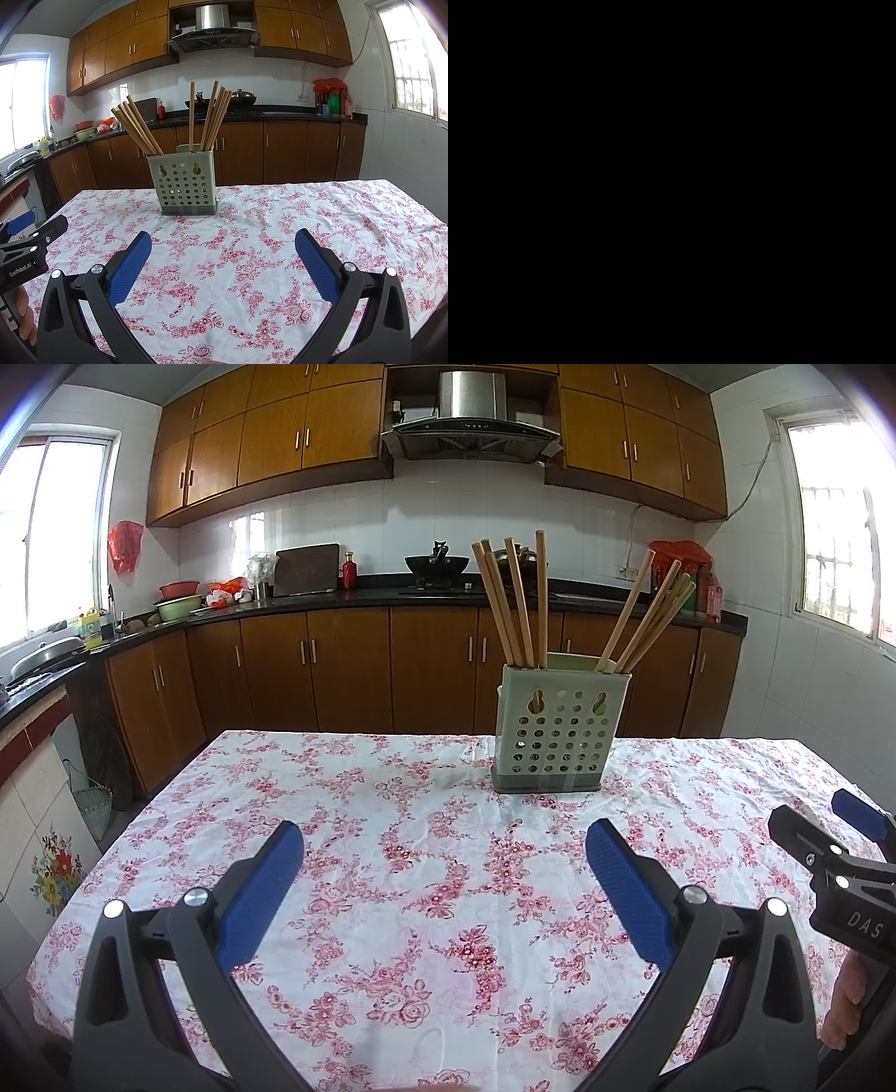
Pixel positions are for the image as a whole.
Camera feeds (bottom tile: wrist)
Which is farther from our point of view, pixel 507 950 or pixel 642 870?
pixel 507 950

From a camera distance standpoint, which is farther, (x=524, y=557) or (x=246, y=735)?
(x=524, y=557)

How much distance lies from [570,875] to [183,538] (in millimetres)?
2848

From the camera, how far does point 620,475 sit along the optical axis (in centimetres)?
122.8

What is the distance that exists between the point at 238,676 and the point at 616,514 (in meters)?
2.340

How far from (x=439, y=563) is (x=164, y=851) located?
1.488m

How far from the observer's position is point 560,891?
9.55 inches

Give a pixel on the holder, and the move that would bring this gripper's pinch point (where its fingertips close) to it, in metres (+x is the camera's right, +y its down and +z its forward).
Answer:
[552, 728], offset (0.107, -0.036, 0.204)

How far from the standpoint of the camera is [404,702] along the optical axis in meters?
1.550

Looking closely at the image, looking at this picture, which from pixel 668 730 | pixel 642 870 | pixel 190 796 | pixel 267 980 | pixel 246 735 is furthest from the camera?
pixel 668 730

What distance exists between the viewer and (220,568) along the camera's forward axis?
1759mm

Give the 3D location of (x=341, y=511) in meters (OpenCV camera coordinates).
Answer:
(-0.609, -1.278, 1.659)

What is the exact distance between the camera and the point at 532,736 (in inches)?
13.34

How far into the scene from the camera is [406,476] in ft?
5.170

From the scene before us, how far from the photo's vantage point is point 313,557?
5.629 feet

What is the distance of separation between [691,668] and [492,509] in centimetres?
140.2

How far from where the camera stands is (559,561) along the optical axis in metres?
1.777

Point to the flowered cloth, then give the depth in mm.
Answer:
(426, 869), 269 mm

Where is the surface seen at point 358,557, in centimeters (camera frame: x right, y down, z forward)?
(-50.6, -100.6, 177.6)
